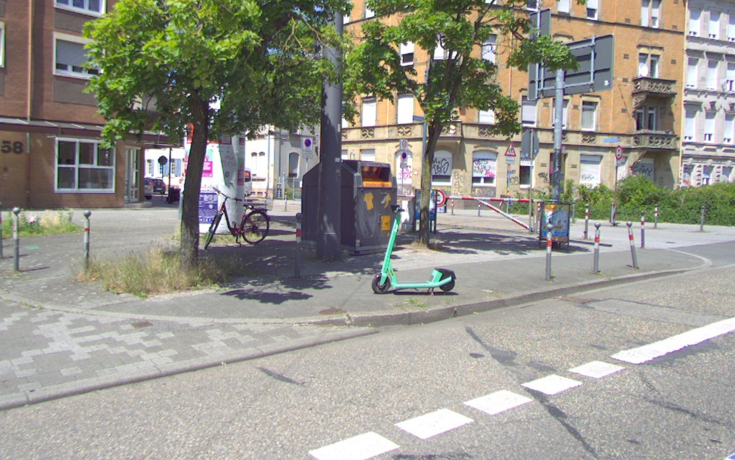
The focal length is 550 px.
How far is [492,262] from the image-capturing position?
10.7 meters

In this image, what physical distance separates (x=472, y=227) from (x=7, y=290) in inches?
609

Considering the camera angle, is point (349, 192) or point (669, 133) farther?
point (669, 133)

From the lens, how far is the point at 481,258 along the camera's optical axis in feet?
36.3

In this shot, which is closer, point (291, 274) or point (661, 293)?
point (291, 274)

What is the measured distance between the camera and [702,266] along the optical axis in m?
12.3

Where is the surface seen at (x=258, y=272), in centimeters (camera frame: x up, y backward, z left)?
(-63, -837, 170)

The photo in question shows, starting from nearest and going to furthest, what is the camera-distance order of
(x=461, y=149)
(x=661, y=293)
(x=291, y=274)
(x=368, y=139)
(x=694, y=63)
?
(x=291, y=274) < (x=661, y=293) < (x=461, y=149) < (x=368, y=139) < (x=694, y=63)

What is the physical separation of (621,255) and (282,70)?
349 inches

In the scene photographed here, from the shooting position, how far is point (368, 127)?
35.2 metres

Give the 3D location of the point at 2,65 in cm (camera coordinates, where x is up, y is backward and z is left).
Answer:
(608, -1932, 1414)

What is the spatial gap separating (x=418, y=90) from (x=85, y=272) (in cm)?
794

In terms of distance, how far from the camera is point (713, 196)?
82.4ft

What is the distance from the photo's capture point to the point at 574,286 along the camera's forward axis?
8992 millimetres

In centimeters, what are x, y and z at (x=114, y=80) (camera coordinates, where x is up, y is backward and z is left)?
(194, -693, 342)

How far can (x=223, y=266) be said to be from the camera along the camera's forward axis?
26.9 ft

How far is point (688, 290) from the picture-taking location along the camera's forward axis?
9179mm

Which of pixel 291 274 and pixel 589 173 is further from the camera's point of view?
pixel 589 173

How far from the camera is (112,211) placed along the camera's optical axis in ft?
71.7

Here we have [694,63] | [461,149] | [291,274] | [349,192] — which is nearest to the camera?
[291,274]

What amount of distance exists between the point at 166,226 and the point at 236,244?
14.1 feet

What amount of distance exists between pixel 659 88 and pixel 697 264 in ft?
92.6

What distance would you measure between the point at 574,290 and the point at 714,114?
38.7 metres
